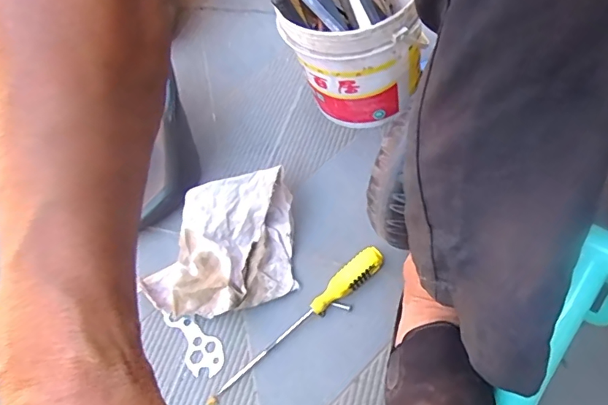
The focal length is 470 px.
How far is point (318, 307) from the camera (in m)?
0.551
